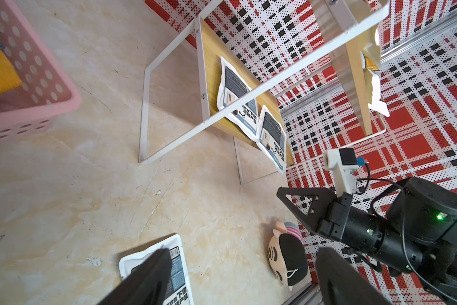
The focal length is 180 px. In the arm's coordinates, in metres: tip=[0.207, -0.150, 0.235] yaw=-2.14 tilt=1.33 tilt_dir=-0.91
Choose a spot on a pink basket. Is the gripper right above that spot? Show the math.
Pink basket: pixel (44, 83)
Spot straight below the gripper: (76, 288)
Gap right in the image: about -0.126 m
Gap up in the image: about 0.158 m
Image right, in the arm's axes = (cos(yaw), sin(yaw)) = (cos(-2.14), sin(-2.14)) = (-0.539, -0.842)
Image up, in the arm's axes = (-sin(yaw), cos(yaw)) = (0.842, -0.539)
Move = gap right * image right + gap up * image up = -0.126 * (-0.539, -0.842) + 0.158 * (0.842, -0.539) = (0.201, 0.021) m
Goal = tip + move = (0.207, -0.150) + (0.201, 0.021) = (0.408, -0.129) m
Distance to move = sqrt(0.201^2 + 0.021^2) = 0.202 m
Lined up (within 0.02 m)? 0.202 >= 0.02, so no
